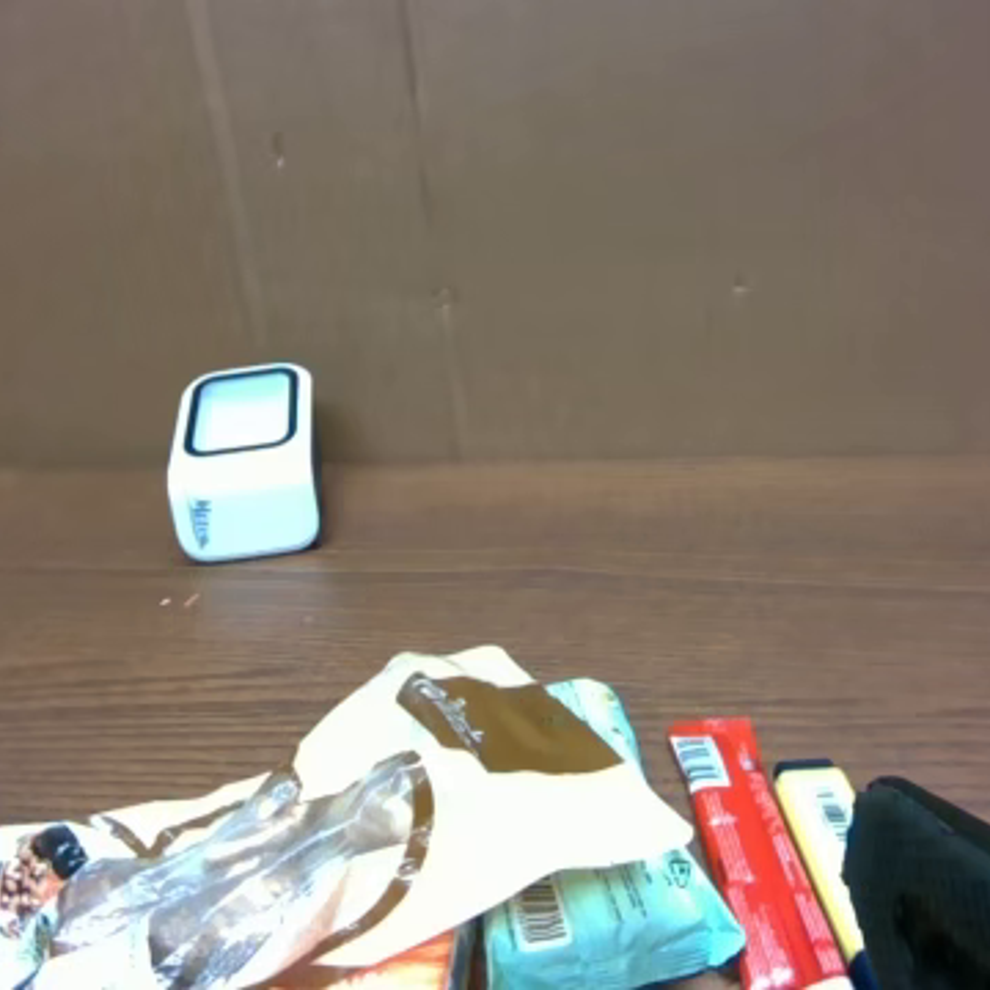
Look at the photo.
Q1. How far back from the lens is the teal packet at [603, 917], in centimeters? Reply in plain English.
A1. The depth is 26.6 cm.

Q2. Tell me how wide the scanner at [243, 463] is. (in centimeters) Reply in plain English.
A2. Around 8.9 cm across.

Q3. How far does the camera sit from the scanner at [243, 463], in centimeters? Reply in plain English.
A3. It's roughly 54.7 cm from the lens.

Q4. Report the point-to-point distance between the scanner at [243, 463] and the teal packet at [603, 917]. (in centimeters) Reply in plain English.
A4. My estimate is 35.6 cm.

